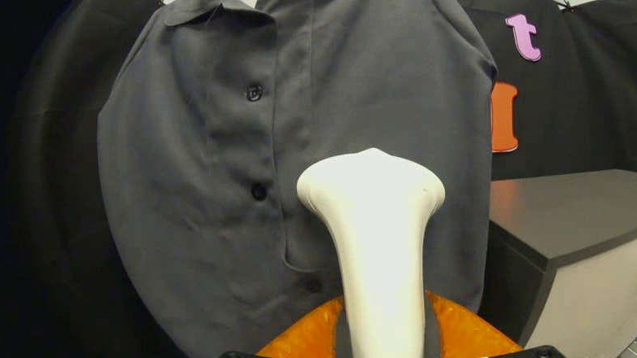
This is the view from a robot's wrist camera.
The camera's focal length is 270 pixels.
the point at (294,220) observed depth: 23.6 cm
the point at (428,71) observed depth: 22.2 cm
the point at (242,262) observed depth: 23.5 cm
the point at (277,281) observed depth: 22.9 cm
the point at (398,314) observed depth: 9.4 cm
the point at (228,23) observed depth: 23.6 cm
